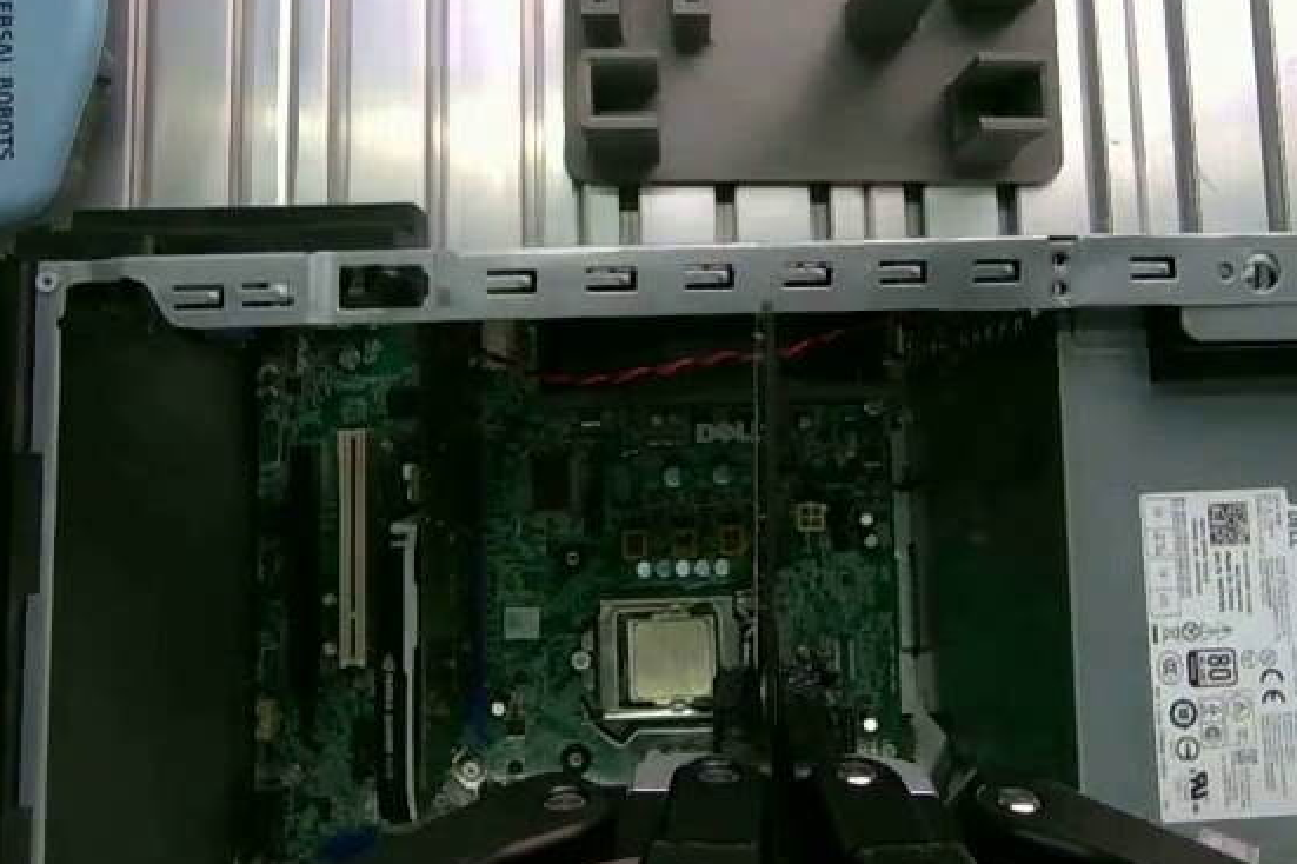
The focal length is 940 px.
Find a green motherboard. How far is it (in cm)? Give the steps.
Location: (589, 570)
Endpoints: (260, 609), (898, 609)
Size in pixels = 898 - 260 = 638 px
Real size ≈ 24.2 cm
Depth = focal length · real size / size in pixels = 940 · 24.2 / 638 = 35.7 cm
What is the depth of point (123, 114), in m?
0.37
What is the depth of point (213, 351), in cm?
32.8
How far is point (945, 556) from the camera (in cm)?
32.6
